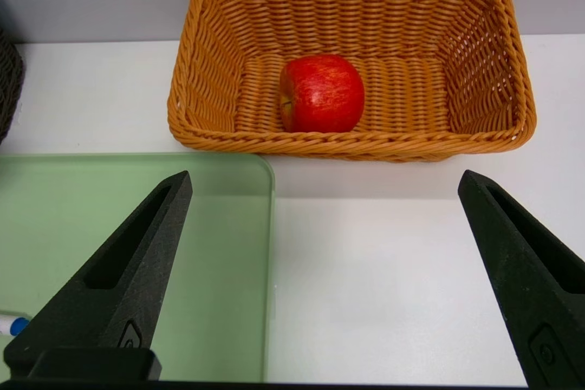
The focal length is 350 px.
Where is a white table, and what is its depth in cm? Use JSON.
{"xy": [377, 282], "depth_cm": 31.8}
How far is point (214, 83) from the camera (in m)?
0.35
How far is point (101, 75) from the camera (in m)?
0.42
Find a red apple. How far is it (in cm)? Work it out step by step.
Pixel: (322, 93)
Edge pixels: (279, 93), (364, 93)
Span in pixels = 364 - 279 = 85 px
Physical span: about 7.6 cm
Depth = focal length * physical span / span in pixels = 350 * 7.6 / 85 = 31.3 cm
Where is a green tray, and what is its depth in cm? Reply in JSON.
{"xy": [106, 184], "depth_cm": 36.7}
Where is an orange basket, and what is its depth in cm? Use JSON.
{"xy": [204, 91], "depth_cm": 33.2}
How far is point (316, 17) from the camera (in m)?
0.37
